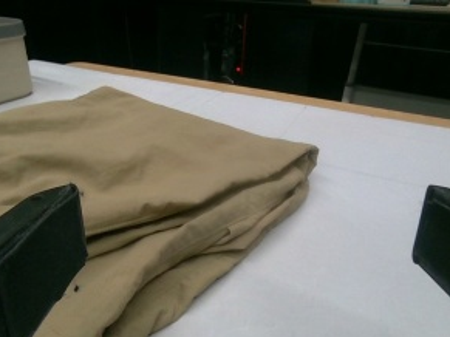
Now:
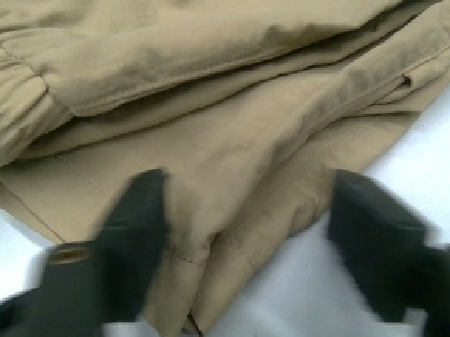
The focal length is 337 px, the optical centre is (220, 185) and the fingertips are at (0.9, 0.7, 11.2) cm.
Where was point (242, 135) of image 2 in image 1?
[127, 265]
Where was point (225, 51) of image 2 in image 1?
[117, 217]
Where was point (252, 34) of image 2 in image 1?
[134, 207]
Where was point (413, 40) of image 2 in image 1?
[228, 209]
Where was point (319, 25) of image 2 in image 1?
[175, 202]
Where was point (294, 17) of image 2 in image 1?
[160, 198]
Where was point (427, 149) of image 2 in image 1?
[253, 271]
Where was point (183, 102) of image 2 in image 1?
[93, 248]
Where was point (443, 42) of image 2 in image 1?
[250, 210]
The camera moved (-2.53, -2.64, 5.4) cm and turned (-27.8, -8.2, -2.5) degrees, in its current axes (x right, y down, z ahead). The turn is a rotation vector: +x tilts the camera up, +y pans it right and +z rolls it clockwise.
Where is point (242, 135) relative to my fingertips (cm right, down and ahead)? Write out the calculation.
Same point in image 1: (127, 265)
Lens distortion: small
Corrected for the turn = (127, 265) rotated by (27.8, 8.2, 2.5) degrees = (178, 95)
Disparity in x = 178 - 242 = -64 px
Pixels from centre = 178 - 220 = -42 px
Depth = (focal length * move right - pixels from centre * move ahead) / disparity = (337 * (-2.53) - (-42) * 5.4) / (-64) = (-852.61 - (-226.8)) / (-64) = -625.81 / (-64) = 9.8 cm
Right of the camera = (x - centre x) * depth / focal length = (242 - 220) * 9.8 / 337 = 0.6 cm
Down from the camera = (y - centre y) * depth / focal length = (135 - 185) * 9.8 / 337 = -1.5 cm
Offset = (right, down, depth) - fingertips = (0.6, -1.5, 9.8) - (0.9, 0.7, 11.2) = (-0.3, -2.2, -1.4) cm
Is that point where the fingertips would close? no
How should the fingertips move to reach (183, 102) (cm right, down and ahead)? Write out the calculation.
Same point in image 1: (93, 248)
Lens distortion: small
Corrected for the turn = (93, 248) rotated by (27.8, 8.2, 2.5) degrees = (144, 77)
Disparity in x = 144 - 183 = -39 px
Pixels from centre = 144 - 220 = -76 px
Depth = (focal length * move right - pixels from centre * move ahead) / disparity = (337 * (-2.53) - (-76) * 5.4) / (-39) = (-852.61 - (-410.4)) / (-39) = -442.21 / (-39) = 11.3 cm
Right of the camera = (x - centre x) * depth / focal length = (183 - 220) * 11.3 / 337 = -1.2 cm
Down from the camera = (y - centre y) * depth / focal length = (102 - 185) * 11.3 / 337 = -2.8 cm
Offset = (right, down, depth) - fingertips = (-1.2, -2.8, 11.3) - (0.9, 0.7, 11.2) = (-2.1, -3.5, 0.1) cm
Is that point where the fingertips would close? no
